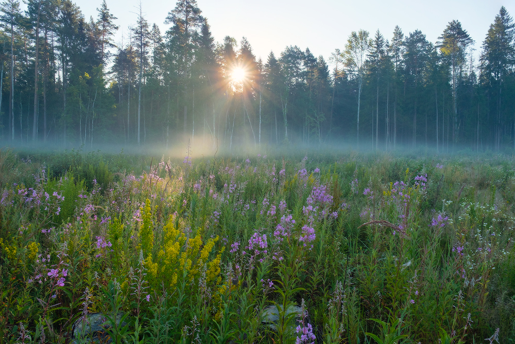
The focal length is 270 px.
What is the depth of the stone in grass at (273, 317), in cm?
189.2
